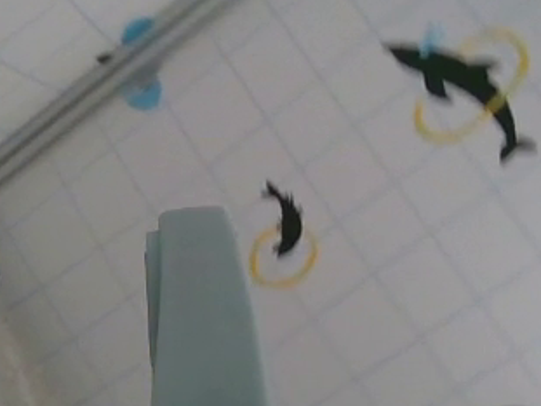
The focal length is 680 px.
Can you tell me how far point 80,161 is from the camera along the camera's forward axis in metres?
0.826

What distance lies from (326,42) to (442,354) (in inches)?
14.37

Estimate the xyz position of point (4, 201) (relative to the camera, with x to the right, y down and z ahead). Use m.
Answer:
(-0.338, -0.003, 0.837)

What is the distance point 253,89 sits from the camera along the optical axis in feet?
2.625

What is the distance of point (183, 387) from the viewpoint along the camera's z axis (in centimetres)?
7.3

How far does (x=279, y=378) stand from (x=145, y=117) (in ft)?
1.130

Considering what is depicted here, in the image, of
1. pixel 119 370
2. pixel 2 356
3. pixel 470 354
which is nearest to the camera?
pixel 2 356

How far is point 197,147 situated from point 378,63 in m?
0.222

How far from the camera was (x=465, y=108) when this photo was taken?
29.98 inches

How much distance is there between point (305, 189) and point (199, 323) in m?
0.701

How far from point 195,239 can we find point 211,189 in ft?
2.307

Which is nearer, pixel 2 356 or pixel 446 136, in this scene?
pixel 2 356

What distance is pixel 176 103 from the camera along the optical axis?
81.2cm

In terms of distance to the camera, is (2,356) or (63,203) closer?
(2,356)

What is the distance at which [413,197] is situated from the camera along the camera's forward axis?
29.98 inches

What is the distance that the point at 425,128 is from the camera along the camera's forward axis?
0.766 metres

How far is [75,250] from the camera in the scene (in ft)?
2.679

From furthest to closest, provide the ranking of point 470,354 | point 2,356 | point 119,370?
point 119,370 > point 470,354 > point 2,356

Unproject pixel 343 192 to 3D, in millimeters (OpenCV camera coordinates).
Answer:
(79, -10, 774)

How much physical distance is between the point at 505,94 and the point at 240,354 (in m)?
0.735

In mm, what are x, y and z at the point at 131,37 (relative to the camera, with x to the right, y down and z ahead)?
(-163, -191, 794)

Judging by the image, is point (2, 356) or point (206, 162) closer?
point (2, 356)

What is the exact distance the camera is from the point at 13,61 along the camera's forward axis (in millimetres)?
689
